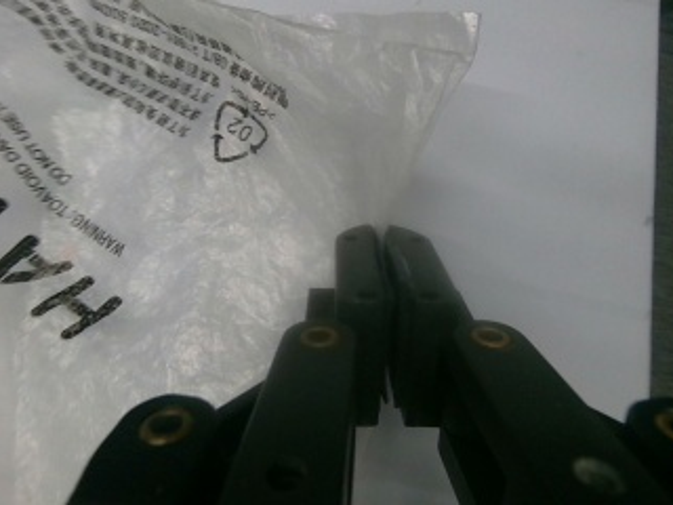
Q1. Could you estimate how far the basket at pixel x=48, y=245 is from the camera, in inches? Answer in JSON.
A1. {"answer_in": null}

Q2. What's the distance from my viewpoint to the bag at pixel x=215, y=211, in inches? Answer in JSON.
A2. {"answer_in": 4.5}

